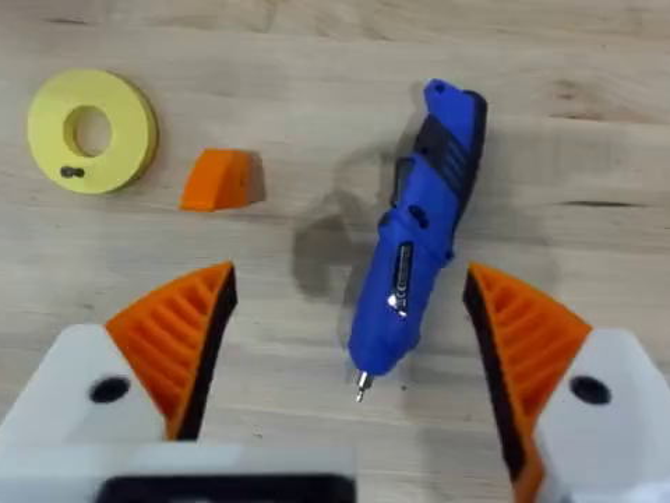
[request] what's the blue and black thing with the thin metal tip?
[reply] It's a powered screwdriver with a bit fitted.
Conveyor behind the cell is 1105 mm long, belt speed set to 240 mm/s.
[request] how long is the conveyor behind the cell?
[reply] The conveyor is 1105 mm long.
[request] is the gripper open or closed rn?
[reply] The gripper is open.
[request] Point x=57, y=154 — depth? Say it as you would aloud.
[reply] Three hundred seventy millimetres.
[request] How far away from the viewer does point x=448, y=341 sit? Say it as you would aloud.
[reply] Three hundred eighty-nine millimetres.
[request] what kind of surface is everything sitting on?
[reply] Everything is on a light wooden surface.
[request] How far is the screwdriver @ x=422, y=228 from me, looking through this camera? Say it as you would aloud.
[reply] Three hundred thirty-nine millimetres.
